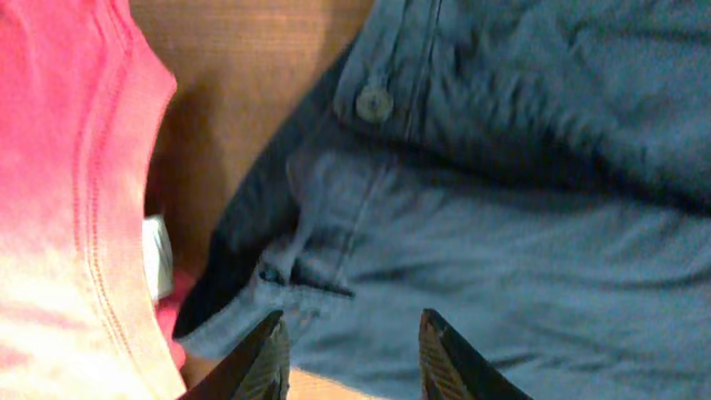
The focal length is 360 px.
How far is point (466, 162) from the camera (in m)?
0.196
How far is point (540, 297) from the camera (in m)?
0.209
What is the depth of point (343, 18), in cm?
17.7
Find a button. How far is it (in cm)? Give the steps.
Pixel: (374, 102)
Endpoints: (368, 121), (380, 86)
Size in pixels = √((380 - 368)² + (121 - 86)²) = 37 px
Physical size ≈ 1.8 cm
Distance from the camera = focal length × physical size / size in pixels = 360 × 1.8 / 37 = 17.5 cm
